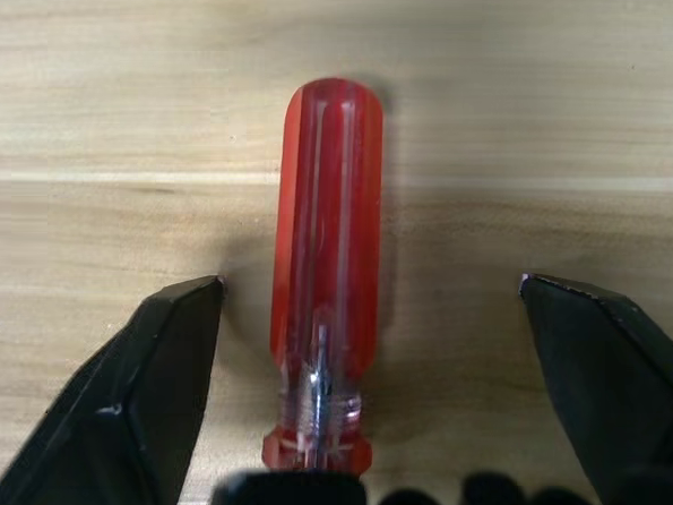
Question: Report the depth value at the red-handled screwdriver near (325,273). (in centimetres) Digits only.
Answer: 9.1

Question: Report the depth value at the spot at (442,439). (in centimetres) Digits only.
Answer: 9.7

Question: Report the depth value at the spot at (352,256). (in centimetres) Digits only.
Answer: 9.3

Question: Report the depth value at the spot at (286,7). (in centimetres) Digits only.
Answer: 12.5

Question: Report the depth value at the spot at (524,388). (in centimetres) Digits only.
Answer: 9.9

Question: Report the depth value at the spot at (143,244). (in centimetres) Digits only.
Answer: 11.3

